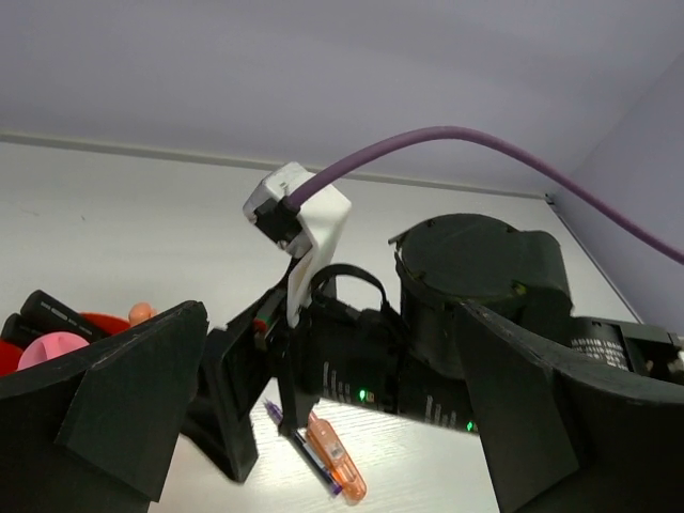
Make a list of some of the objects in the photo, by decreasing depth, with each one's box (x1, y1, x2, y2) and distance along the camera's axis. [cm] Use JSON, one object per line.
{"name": "orange pen", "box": [306, 413, 367, 502], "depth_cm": 43.2}
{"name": "black marker", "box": [20, 290, 110, 343], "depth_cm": 32.1}
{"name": "black marker", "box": [0, 313, 45, 349], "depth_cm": 32.1}
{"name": "red bowl", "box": [0, 340, 24, 376], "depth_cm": 31.4}

